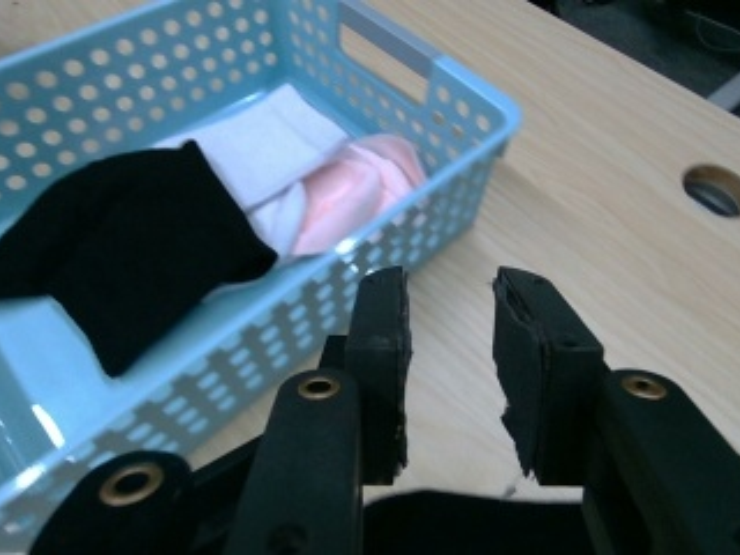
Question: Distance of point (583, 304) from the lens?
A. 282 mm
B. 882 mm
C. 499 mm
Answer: A

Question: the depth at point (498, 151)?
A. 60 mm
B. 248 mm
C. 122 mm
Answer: B

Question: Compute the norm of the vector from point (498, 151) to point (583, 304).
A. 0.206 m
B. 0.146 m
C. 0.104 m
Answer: C

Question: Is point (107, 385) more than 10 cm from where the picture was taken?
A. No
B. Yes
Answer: B

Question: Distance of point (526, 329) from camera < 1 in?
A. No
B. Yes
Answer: A

